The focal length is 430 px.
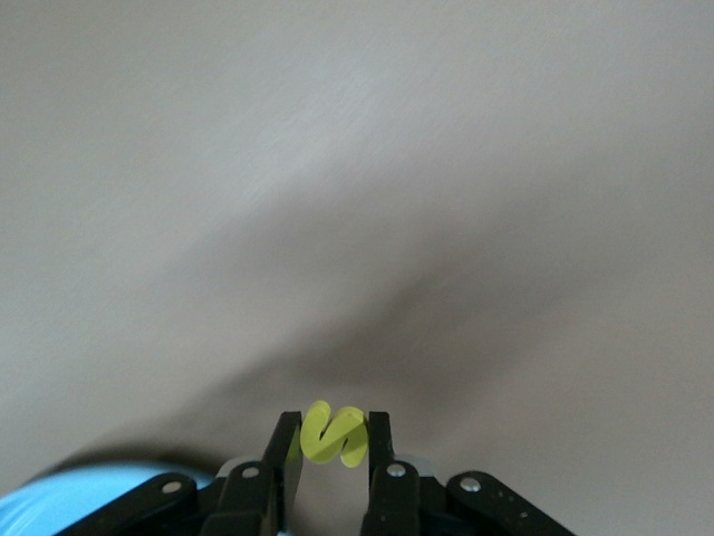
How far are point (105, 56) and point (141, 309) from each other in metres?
0.116

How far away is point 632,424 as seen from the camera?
233mm

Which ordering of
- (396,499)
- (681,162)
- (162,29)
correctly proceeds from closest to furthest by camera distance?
(396,499)
(162,29)
(681,162)

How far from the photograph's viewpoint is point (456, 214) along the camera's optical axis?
209mm

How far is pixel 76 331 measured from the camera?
0.210 m

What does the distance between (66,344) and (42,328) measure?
1.3 cm

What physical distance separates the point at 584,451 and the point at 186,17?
29.3cm

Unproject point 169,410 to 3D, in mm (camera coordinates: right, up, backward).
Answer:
(-98, -70, -219)

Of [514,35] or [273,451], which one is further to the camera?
[514,35]

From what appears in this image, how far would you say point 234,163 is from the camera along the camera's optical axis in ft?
0.656

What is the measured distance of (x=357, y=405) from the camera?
22.4cm

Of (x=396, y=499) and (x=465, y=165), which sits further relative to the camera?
(x=465, y=165)

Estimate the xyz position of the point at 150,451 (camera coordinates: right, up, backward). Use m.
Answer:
(-0.109, -0.093, -0.222)

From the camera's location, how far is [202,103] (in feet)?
0.638

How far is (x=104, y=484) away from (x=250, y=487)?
0.478 ft

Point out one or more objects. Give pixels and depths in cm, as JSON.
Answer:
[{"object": "blue plate", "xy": [68, 503], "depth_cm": 21.4}]

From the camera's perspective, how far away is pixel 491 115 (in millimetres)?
201

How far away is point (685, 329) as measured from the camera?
0.225m
